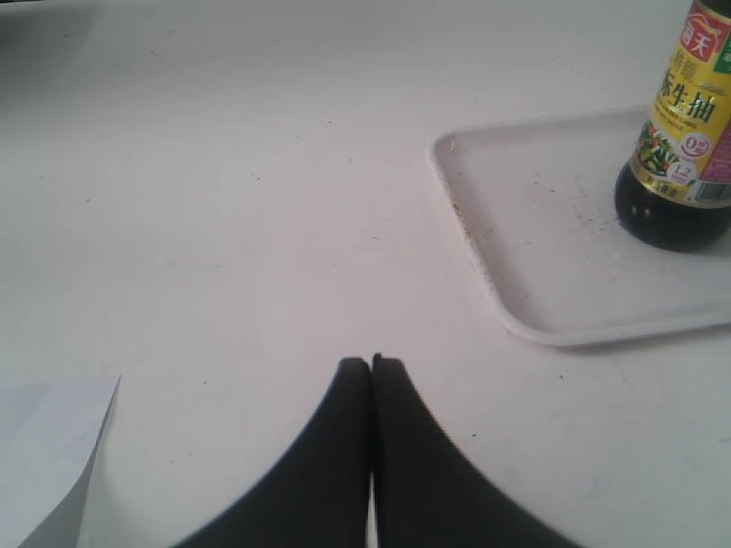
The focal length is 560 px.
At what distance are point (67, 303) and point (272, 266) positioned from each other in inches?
4.35

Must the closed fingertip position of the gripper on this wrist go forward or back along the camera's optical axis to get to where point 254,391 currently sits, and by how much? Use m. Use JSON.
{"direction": "forward", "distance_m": 0.146}

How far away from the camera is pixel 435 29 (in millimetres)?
554

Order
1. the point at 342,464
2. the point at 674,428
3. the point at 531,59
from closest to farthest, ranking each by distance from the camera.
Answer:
the point at 342,464
the point at 674,428
the point at 531,59

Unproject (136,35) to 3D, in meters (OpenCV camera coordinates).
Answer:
(-0.223, -0.209, 0.556)

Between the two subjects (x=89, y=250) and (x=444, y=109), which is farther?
(x=444, y=109)

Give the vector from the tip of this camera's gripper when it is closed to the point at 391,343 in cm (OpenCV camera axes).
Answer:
(1.2, 1.6, 16.4)

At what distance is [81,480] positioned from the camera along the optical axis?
238 mm

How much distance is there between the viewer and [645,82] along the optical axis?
469 mm

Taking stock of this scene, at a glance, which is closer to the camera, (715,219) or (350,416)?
(350,416)

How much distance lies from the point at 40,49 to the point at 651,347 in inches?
22.45

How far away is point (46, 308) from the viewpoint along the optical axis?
0.305 metres

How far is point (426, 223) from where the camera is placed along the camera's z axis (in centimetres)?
35.0

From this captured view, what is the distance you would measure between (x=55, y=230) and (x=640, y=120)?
408mm

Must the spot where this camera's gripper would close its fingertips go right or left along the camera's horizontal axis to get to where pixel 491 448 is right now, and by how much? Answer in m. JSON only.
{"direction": "right", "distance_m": 0.053}

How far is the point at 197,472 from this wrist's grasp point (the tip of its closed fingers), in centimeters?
15.3

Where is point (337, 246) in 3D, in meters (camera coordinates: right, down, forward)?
(-0.016, -0.002, 0.337)

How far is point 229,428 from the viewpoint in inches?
9.96

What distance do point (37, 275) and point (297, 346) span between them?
6.34 inches

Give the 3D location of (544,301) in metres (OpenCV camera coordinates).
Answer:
(0.096, 0.028, 0.301)

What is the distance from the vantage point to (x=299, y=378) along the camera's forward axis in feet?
0.888

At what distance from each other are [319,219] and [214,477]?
168 mm

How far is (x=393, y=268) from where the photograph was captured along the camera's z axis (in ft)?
1.056

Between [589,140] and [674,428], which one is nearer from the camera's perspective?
[674,428]

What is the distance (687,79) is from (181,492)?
0.957 ft

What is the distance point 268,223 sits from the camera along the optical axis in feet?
1.159

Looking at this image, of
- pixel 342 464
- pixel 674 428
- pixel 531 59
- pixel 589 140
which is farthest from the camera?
pixel 531 59
